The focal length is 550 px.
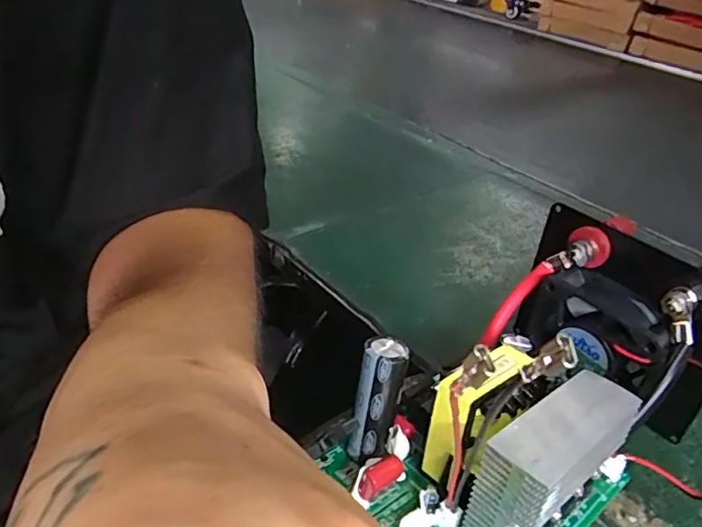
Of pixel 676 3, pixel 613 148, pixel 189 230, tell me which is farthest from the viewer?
pixel 613 148

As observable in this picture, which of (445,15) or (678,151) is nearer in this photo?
(678,151)

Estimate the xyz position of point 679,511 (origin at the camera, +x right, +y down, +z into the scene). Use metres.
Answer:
(0.140, 0.106, 0.235)

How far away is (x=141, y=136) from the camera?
0.248 m

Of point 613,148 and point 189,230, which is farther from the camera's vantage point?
point 613,148

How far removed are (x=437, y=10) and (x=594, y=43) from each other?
1.950ft

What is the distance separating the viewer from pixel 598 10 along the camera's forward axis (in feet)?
4.186

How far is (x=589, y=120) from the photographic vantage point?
1365 mm

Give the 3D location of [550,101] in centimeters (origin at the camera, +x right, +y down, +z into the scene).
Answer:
(52.6, -42.6, 145.1)

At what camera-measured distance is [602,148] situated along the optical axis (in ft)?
4.436

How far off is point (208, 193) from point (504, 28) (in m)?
1.509

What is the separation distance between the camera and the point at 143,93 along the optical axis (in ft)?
0.789

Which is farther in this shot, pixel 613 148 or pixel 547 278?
pixel 613 148

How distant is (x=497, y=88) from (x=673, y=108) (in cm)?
52.5

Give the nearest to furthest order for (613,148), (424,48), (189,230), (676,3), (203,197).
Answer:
(189,230)
(203,197)
(676,3)
(613,148)
(424,48)

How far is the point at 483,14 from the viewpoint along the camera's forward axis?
1.632m

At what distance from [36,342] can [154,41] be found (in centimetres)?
19.5

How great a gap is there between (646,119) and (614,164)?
0.440 feet

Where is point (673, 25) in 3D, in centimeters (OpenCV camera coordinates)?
(67.4, -49.7, 114.8)

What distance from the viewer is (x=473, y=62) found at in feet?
5.372

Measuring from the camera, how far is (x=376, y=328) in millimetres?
327

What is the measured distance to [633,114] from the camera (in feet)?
4.113

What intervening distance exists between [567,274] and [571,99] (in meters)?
1.293
